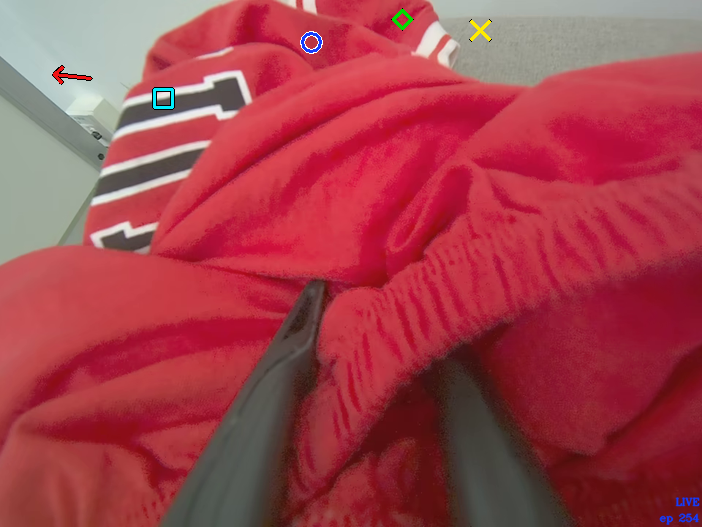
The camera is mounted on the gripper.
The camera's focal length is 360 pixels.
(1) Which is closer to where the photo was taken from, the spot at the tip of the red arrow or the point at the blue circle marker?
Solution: the point at the blue circle marker
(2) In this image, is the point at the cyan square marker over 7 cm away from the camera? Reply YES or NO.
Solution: YES
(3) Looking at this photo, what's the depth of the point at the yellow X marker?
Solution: around 19.6 cm
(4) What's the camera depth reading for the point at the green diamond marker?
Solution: around 15.6 cm
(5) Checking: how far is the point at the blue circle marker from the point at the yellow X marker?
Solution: around 10.6 cm
